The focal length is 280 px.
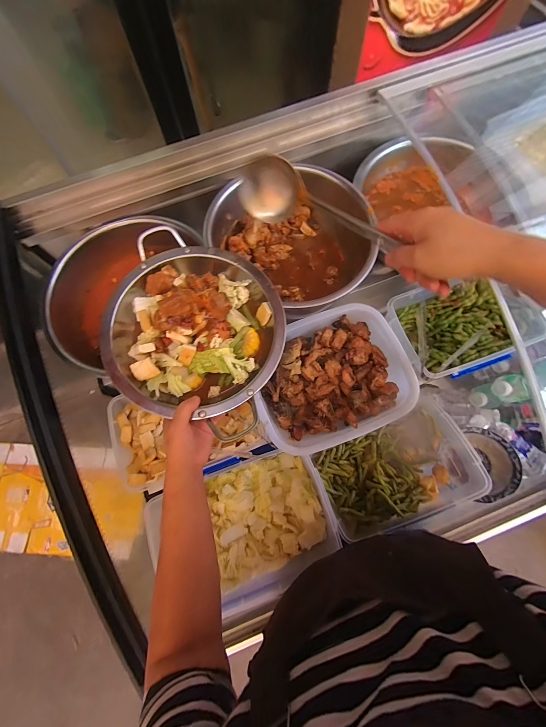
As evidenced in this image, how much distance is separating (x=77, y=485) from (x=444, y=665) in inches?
19.38

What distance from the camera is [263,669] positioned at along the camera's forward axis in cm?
23.8

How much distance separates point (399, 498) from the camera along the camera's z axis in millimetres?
582

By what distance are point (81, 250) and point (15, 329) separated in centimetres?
22.1

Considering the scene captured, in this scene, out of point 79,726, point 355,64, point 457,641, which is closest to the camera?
point 457,641

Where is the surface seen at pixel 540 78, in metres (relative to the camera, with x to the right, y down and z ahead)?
(0.843, -0.898, 0.895)

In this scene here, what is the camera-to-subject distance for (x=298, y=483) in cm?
66.5

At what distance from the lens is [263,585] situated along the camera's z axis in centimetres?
59.5

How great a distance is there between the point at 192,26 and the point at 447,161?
160.2cm

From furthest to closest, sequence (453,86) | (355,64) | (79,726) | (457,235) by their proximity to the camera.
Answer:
1. (79,726)
2. (355,64)
3. (453,86)
4. (457,235)

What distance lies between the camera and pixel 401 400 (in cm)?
59.3

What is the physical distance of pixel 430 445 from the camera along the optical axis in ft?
2.016

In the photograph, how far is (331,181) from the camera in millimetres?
577

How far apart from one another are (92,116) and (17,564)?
6.750 feet

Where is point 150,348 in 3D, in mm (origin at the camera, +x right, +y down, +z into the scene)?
(-189, -23, 438)

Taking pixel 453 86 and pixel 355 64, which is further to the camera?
pixel 355 64

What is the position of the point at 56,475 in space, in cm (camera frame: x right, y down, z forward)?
(-31.3, 16.2, 41.1)

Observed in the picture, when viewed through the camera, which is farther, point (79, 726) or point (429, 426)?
point (79, 726)

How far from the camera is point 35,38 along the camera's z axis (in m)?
1.062

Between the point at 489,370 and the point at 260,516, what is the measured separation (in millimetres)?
650

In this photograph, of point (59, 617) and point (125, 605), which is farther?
point (59, 617)

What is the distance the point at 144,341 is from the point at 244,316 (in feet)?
0.532

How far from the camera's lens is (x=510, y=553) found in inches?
47.45
